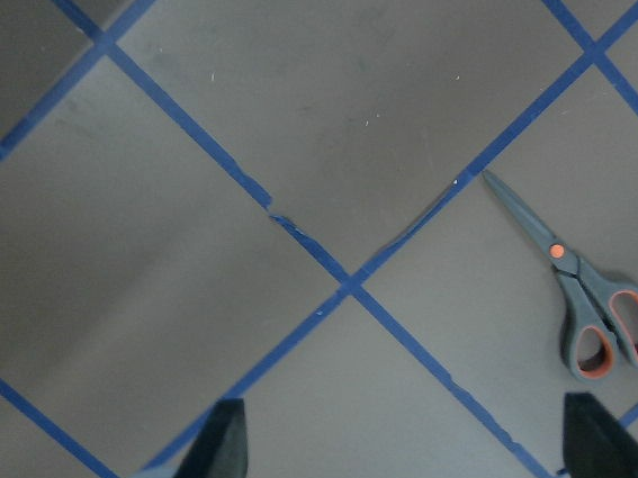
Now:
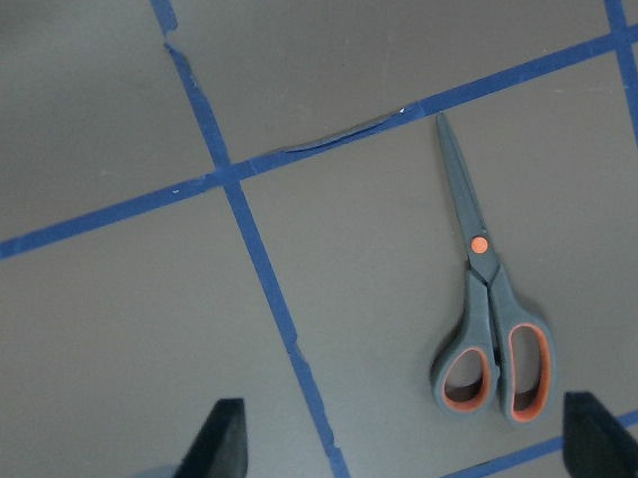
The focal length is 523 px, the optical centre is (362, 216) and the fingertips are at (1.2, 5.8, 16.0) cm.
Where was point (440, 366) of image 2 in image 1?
[567, 350]
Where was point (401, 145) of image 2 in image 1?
[465, 206]
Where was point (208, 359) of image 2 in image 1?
[394, 419]
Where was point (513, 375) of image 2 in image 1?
[626, 332]
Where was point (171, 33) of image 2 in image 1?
[270, 206]
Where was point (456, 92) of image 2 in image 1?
[489, 150]
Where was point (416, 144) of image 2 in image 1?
[476, 200]
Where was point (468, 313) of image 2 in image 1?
[571, 303]
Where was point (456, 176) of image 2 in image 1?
[516, 209]
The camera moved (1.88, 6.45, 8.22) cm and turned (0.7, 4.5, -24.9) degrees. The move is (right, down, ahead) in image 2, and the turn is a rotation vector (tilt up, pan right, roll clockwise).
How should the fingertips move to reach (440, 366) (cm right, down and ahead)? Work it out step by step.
Same point in image 1: (567, 350)
Lens distortion: small
Without the rotation = (567, 350) rotated by (-0.7, -4.5, 24.9) degrees = (448, 418)
Parallax in y = 418 - 366 = 52 px
Pixels from centre = 418 - 216 = 202 px
Depth = (focal length * move down - pixels from centre * move ahead) / parallax = (523 * 6.45 - 202 * 8.22) / 52 = (3373.35 - 1660.44) / 52 = 1712.91 / 52 = 32.9 cm
Right of the camera = (x - centre x) * depth / focal length = (440 - 362) * 32.9 / 523 = 4.9 cm
Down from the camera = (y - centre y) * depth / focal length = (366 - 216) * 32.9 / 523 = 9.4 cm
From the fingertips = (right, down, depth) - fingertips = (4.9, 9.4, 32.9) - (1.2, 5.8, 16.0) = (3.7, 3.6, 16.9) cm
Is that point where the fingertips would close? no
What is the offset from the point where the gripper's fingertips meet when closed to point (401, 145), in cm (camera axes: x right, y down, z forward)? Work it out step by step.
Same point in image 1: (465, 206)
Lens distortion: small
Without the rotation = (465, 206) rotated by (-0.7, -4.5, 24.9) degrees = (418, 247)
Parallax in y = 247 - 145 = 102 px
Pixels from centre = 247 - 216 = 31 px
Depth = (focal length * move down - pixels from centre * move ahead) / parallax = (523 * 6.45 - 31 * 8.22) / 102 = (3373.35 - 254.82) / 102 = 3118.53 / 102 = 30.6 cm
Right of the camera = (x - centre x) * depth / focal length = (401 - 362) * 30.6 / 523 = 2.3 cm
Down from the camera = (y - centre y) * depth / focal length = (145 - 216) * 30.6 / 523 = -4.2 cm
From the fingertips = (right, down, depth) - fingertips = (2.3, -4.2, 30.6) - (1.2, 5.8, 16.0) = (1.1, -10.0, 14.6) cm
Is that point where the fingertips would close? no
